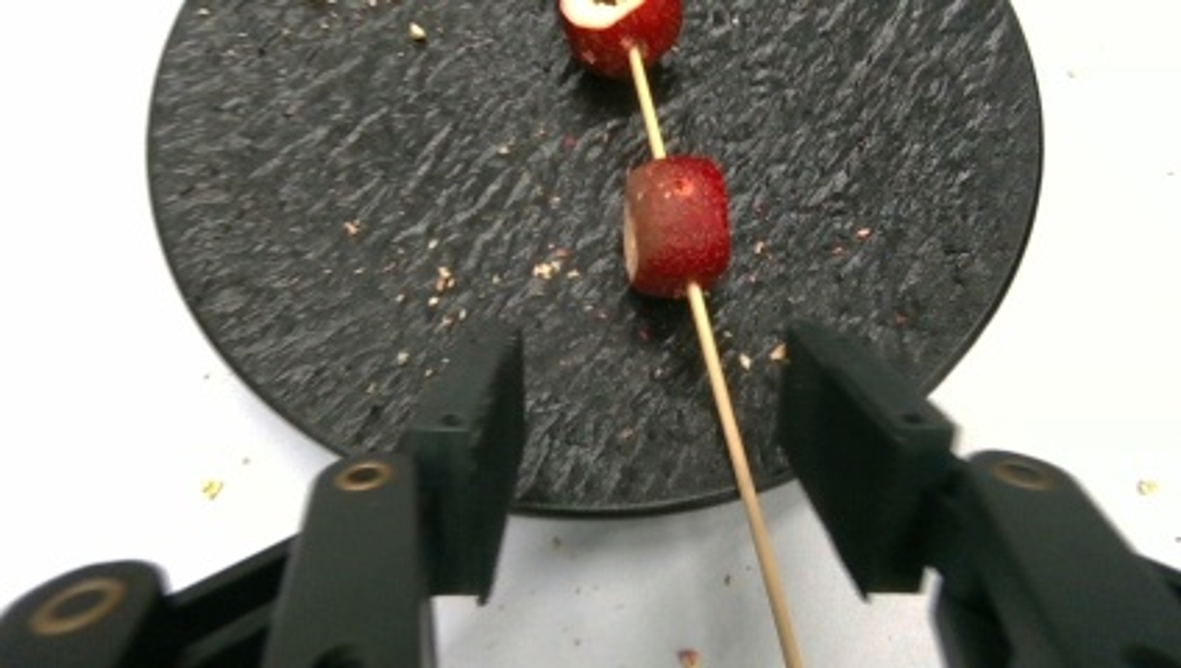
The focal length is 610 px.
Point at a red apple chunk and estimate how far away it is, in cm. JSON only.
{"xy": [675, 201], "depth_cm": 11.8}
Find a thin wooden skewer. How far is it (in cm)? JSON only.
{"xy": [747, 494], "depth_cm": 10.9}
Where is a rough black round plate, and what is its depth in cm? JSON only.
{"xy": [388, 168], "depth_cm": 14.7}
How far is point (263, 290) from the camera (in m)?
0.129
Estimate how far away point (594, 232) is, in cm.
14.4
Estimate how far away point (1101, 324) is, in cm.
14.5
